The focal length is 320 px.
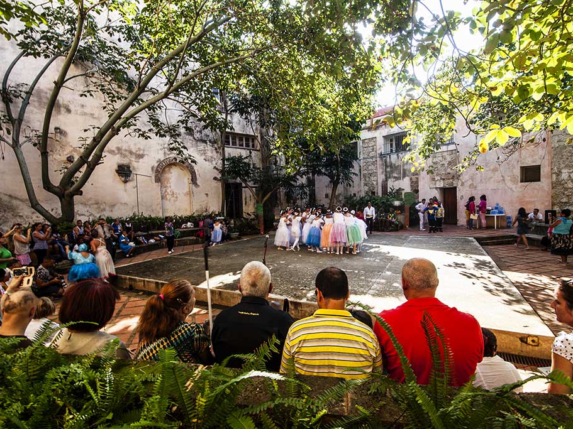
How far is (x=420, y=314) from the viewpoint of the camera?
1867 mm

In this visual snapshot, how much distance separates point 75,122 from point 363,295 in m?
13.0

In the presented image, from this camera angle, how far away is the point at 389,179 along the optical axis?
2086 centimetres

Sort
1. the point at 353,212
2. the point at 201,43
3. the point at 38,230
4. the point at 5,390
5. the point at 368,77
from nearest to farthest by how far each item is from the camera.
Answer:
the point at 5,390
the point at 368,77
the point at 38,230
the point at 201,43
the point at 353,212

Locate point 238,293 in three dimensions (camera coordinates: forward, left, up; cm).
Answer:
(549, 83, -138)

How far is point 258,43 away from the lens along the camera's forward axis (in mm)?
8459

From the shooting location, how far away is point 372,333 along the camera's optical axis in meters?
1.76

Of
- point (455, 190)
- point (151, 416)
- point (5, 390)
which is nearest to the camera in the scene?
point (151, 416)

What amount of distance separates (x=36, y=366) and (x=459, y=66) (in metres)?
3.76

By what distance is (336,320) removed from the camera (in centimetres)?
178

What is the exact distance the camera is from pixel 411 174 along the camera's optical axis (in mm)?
19462

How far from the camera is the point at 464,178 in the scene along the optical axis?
17.2 meters

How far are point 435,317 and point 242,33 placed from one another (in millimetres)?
10042

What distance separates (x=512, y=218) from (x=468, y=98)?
49.1ft

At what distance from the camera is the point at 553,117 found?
2719 millimetres

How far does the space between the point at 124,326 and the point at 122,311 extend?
35.0 inches

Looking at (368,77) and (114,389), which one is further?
(368,77)

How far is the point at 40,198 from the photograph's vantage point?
11593mm

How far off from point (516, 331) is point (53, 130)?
48.8ft

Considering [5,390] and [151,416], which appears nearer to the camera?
[151,416]

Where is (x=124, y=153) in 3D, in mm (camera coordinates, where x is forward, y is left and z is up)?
(13733, 7082, 2677)

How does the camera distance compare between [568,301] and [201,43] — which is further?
[201,43]

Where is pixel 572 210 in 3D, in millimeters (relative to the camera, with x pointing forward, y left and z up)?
(13480, -12102, 191)
